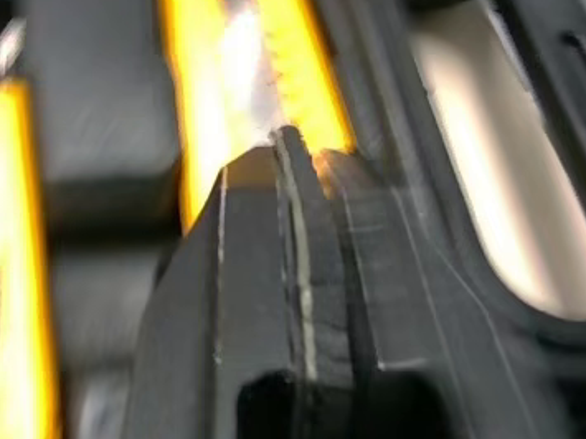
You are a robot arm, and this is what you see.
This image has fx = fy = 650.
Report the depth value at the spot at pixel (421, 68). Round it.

approx. 12 cm

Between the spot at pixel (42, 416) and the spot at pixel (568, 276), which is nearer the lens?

the spot at pixel (42, 416)

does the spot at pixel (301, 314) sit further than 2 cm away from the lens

yes

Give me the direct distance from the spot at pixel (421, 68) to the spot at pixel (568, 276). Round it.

approx. 4 cm

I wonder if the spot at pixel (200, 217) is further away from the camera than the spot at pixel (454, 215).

no

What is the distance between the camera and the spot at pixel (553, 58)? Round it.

approx. 13 cm

